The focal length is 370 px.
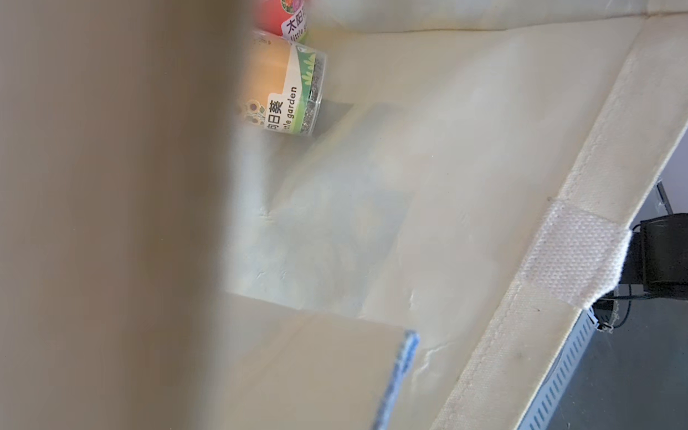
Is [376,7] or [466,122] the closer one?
[466,122]

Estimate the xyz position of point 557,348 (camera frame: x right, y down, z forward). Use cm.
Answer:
(8.7, 5.2, 16.5)

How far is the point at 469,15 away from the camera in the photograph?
0.236m

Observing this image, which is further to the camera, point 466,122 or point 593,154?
point 466,122

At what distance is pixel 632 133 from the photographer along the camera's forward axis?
176mm

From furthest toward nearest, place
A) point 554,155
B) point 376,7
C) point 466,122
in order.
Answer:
point 376,7 → point 466,122 → point 554,155

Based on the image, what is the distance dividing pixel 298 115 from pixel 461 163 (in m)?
0.110

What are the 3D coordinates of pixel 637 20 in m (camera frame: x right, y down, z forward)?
(0.134, -0.084, 0.192)

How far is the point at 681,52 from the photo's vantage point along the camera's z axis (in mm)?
177

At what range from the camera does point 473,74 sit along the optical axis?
0.230 meters

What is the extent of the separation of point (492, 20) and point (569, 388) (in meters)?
0.461

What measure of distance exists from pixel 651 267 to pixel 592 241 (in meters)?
0.398

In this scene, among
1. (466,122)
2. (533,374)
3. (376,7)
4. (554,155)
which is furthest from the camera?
(376,7)

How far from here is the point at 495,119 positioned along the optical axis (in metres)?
0.215

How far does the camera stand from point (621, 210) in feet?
0.552

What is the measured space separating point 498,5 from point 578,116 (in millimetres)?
77

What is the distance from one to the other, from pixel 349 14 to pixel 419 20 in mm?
52

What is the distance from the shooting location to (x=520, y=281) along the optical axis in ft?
0.579

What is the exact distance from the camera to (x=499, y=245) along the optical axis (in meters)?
0.188

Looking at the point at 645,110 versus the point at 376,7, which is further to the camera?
the point at 376,7

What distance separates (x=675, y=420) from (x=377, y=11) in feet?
2.588

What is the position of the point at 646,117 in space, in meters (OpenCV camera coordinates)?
(0.126, -0.038, 0.175)

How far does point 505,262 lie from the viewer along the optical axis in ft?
0.600
